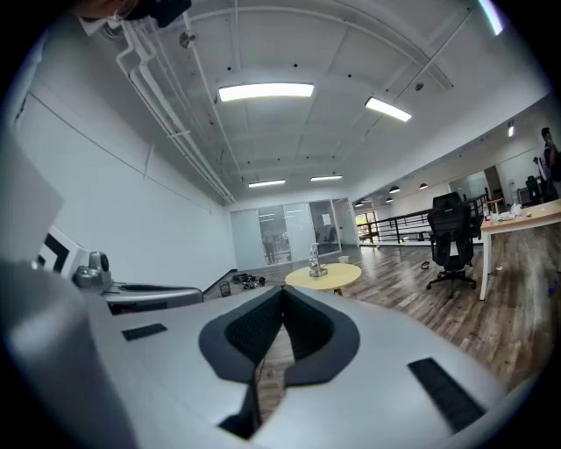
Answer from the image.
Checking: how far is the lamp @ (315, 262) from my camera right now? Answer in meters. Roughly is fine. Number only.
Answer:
1.04
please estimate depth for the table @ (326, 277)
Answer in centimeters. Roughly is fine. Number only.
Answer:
93
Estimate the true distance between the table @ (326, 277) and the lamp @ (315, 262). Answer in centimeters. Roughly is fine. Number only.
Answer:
16
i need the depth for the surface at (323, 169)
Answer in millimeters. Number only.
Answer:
5547
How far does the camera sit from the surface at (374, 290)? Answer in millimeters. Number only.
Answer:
1703
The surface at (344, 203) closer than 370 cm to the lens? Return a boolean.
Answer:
False
